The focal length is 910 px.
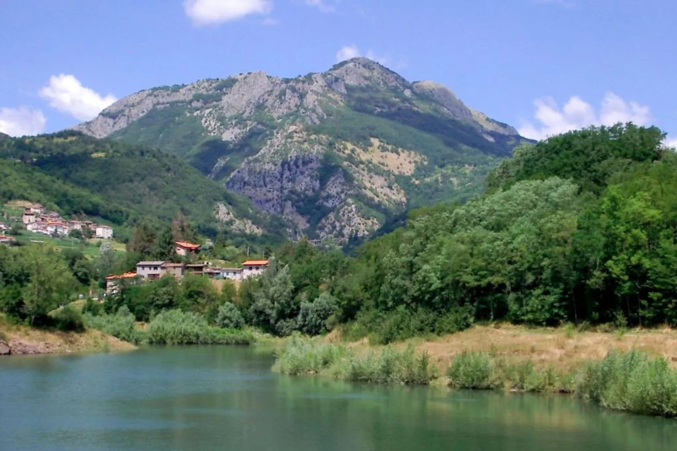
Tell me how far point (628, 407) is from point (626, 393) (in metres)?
0.66

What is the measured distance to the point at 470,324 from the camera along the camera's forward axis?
65250 millimetres

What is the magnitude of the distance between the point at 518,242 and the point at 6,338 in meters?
44.1

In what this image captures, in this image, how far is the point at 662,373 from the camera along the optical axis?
40.3 m

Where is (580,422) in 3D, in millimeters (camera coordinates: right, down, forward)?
(10759, 8755, 40312)

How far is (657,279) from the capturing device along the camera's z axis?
55469 millimetres

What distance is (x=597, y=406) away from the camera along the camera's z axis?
1730 inches

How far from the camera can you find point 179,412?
147ft

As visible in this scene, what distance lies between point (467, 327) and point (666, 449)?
1196 inches

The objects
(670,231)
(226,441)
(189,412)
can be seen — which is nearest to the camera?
(226,441)

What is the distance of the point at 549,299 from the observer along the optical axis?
6206cm

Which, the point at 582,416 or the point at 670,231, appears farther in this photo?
the point at 670,231

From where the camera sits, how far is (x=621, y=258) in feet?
189

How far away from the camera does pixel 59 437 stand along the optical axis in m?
37.2

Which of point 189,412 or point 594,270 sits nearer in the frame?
point 189,412

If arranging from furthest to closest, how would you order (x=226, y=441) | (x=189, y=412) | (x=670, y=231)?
1. (x=670, y=231)
2. (x=189, y=412)
3. (x=226, y=441)

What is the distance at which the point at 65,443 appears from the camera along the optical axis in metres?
35.9

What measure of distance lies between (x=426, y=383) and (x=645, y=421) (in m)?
15.4

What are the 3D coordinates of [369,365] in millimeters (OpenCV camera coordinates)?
(1852, 8470, 55000)

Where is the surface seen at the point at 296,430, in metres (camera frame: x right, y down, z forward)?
(-1.79, 8.83, 39.06)

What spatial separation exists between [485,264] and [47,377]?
103 ft

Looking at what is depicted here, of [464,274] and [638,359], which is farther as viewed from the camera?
[464,274]

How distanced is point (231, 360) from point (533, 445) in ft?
152
